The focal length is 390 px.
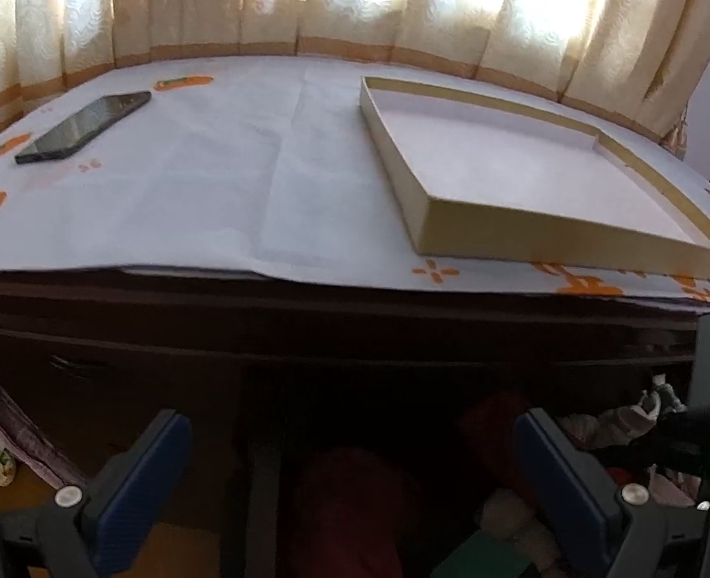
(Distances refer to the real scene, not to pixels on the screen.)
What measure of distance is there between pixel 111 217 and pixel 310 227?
0.105m

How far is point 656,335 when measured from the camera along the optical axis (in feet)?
0.571

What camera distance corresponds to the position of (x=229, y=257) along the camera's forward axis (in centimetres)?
15.5

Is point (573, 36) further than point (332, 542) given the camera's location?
Yes

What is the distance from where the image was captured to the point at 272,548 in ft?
0.436

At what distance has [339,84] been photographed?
406 millimetres

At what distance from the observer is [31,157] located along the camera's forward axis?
0.223 meters

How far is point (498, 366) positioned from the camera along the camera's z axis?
0.597ft

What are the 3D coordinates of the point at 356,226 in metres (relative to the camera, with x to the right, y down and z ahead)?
(0.001, -0.029, 0.183)

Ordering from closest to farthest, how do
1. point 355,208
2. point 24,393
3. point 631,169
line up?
1. point 355,208
2. point 24,393
3. point 631,169

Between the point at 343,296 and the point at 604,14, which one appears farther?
the point at 604,14

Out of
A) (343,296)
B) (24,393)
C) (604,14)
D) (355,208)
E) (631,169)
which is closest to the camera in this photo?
(343,296)

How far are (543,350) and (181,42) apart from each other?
2.225 ft

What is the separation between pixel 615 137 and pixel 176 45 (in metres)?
0.756

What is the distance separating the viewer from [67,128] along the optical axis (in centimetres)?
26.0

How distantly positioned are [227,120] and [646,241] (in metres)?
0.312

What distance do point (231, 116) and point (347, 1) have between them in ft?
1.240

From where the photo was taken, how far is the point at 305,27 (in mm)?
525

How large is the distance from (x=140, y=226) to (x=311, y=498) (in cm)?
16.3

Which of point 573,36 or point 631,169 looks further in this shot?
point 573,36

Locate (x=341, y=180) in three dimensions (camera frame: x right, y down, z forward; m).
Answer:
(-0.008, -0.062, 0.218)

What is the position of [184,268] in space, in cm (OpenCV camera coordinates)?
(-6.9, -0.9, 14.7)

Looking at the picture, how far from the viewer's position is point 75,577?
38 mm
